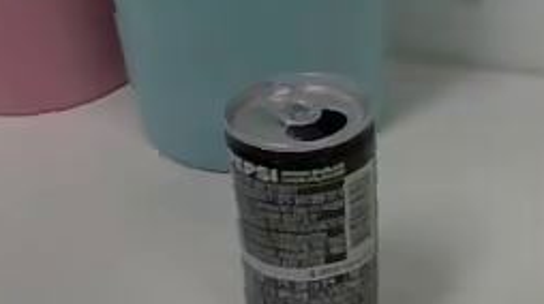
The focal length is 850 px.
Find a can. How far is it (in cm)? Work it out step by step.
Location: (307, 219)
Edge pixels: (239, 225), (378, 221)
Apparent size = √((378 − 239)² + (225 − 221)²) = 139 px
Physical size ≈ 4.9 cm
Depth = focal length × physical size / apparent size = 850 × 4.9 / 139 = 30.0 cm
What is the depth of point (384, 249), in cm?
37.7
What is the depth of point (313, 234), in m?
0.29
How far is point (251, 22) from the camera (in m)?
0.40
